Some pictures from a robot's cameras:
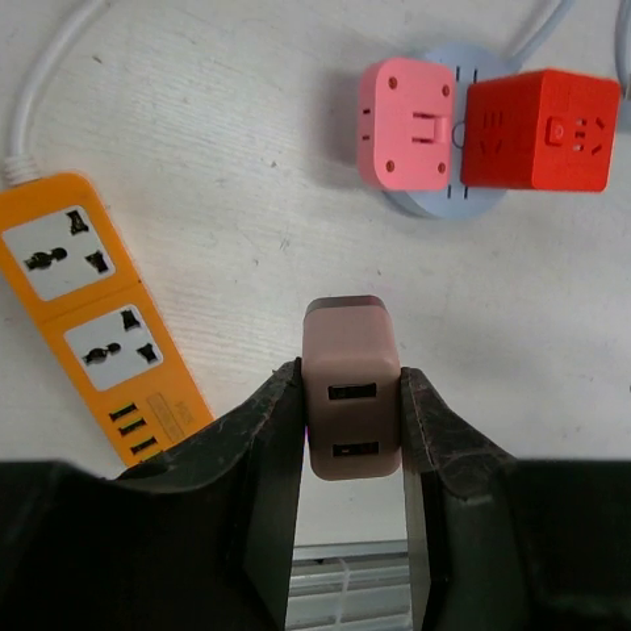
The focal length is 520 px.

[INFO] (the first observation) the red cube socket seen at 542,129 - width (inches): 2.2
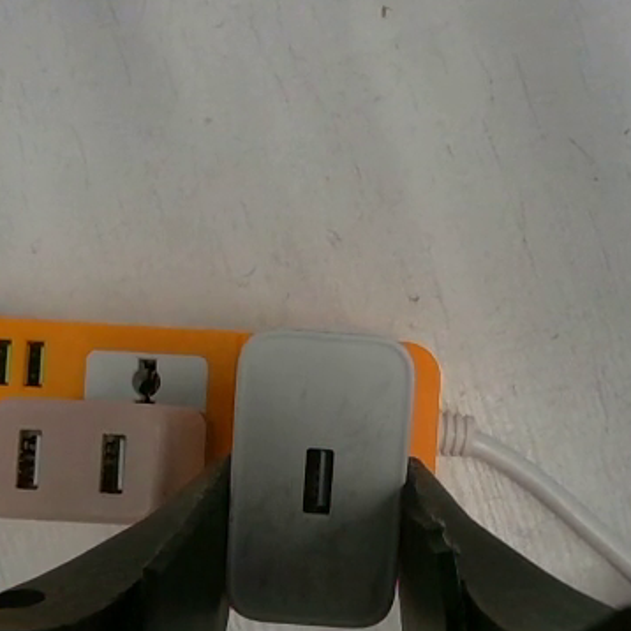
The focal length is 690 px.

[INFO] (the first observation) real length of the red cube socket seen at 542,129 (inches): 3.2
